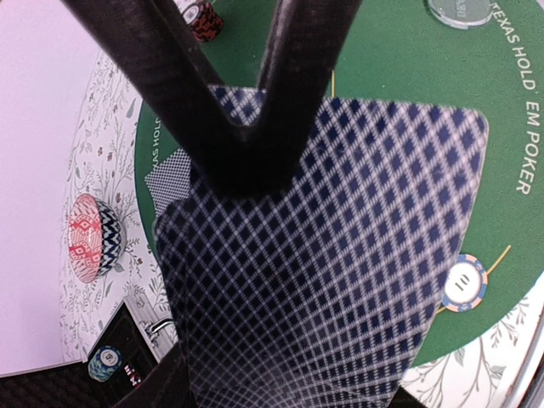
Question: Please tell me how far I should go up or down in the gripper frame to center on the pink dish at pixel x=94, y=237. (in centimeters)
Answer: For the arm to point straight at the pink dish at pixel x=94, y=237, its up/down shift in the tool frame is 12.2 cm down.

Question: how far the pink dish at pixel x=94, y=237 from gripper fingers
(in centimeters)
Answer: Around 37.8 cm to the pink dish at pixel x=94, y=237.

